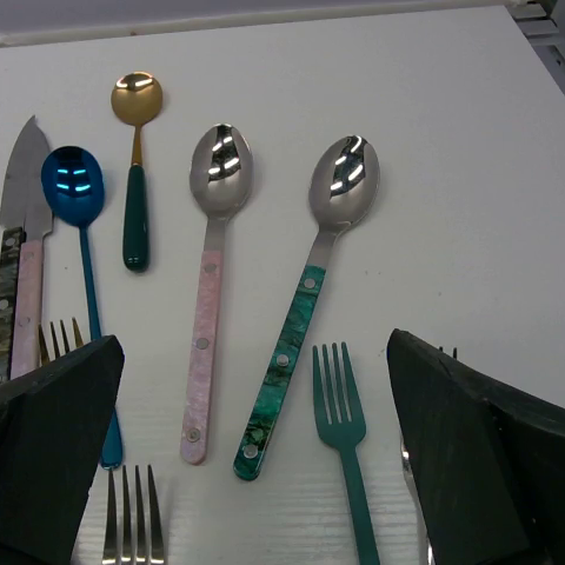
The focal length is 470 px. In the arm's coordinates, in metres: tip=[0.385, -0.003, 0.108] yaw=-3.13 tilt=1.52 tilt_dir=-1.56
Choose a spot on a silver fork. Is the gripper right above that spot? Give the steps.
Silver fork: at (138, 547)
Spot straight below the gripper: (269, 432)
Error right in the picture: about -0.057 m
Error up in the picture: about -0.045 m
Picture right, in the arm's axes = (cos(yaw), sin(yaw)) = (cos(-3.13), sin(-3.13)) = (-1.000, -0.012)
Picture up, in the arm's axes = (-sin(yaw), cos(yaw)) = (0.012, -1.000)
Move = error right * picture right + error up * picture up = -0.057 * (-1.000, -0.012) + (-0.045) * (0.012, -1.000) = (0.056, 0.046) m
Goal = tip + move = (0.385, -0.003) + (0.056, 0.046) = (0.441, 0.043) m
Distance to move = sqrt(0.056^2 + 0.046^2) = 0.072 m
Lined up (within 0.02 m)? 0.072 >= 0.02, so no
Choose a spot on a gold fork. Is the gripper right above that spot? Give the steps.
Gold fork: at (40, 334)
Spot straight below the gripper: (269, 432)
Error right in the picture: about -0.126 m
Error up in the picture: about 0.058 m
Picture right, in the arm's axes = (cos(yaw), sin(yaw)) = (cos(-3.13), sin(-3.13)) = (-1.000, -0.012)
Picture up, in the arm's axes = (-sin(yaw), cos(yaw)) = (0.012, -1.000)
Move = error right * picture right + error up * picture up = -0.126 * (-1.000, -0.012) + 0.058 * (0.012, -1.000) = (0.127, -0.056) m
Goal = tip + move = (0.385, -0.003) + (0.127, -0.056) = (0.512, -0.059) m
Distance to move = sqrt(0.127^2 + (-0.056)^2) = 0.139 m
Lined up (within 0.02 m)? 0.139 >= 0.02, so no
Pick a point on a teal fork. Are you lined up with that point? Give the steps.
Teal fork: at (339, 417)
Spot straight below the gripper: (269, 432)
Error right in the picture: about 0.033 m
Error up in the picture: about 0.008 m
Picture right, in the arm's axes = (cos(yaw), sin(yaw)) = (cos(-3.13), sin(-3.13)) = (-1.000, -0.012)
Picture up, in the arm's axes = (-sin(yaw), cos(yaw)) = (0.012, -1.000)
Move = error right * picture right + error up * picture up = 0.033 * (-1.000, -0.012) + 0.008 * (0.012, -1.000) = (-0.033, -0.008) m
Goal = tip + move = (0.385, -0.003) + (-0.033, -0.008) = (0.352, -0.011) m
Distance to move = sqrt((-0.033)^2 + (-0.008)^2) = 0.034 m
Lined up (within 0.02 m)? 0.034 >= 0.02, so no
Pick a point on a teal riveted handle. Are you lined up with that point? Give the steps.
Teal riveted handle: at (273, 389)
Spot straight below the gripper: (269, 432)
Error right in the picture: about 0.002 m
Error up in the picture: about 0.020 m
Picture right, in the arm's axes = (cos(yaw), sin(yaw)) = (cos(-3.13), sin(-3.13)) = (-1.000, -0.012)
Picture up, in the arm's axes = (-sin(yaw), cos(yaw)) = (0.012, -1.000)
Move = error right * picture right + error up * picture up = 0.002 * (-1.000, -0.012) + 0.020 * (0.012, -1.000) = (-0.002, -0.020) m
Goal = tip + move = (0.385, -0.003) + (-0.002, -0.020) = (0.383, -0.023) m
Distance to move = sqrt((-0.002)^2 + (-0.020)^2) = 0.02010 m
Lined up (within 0.02 m)? 0.02010 >= 0.02, so no
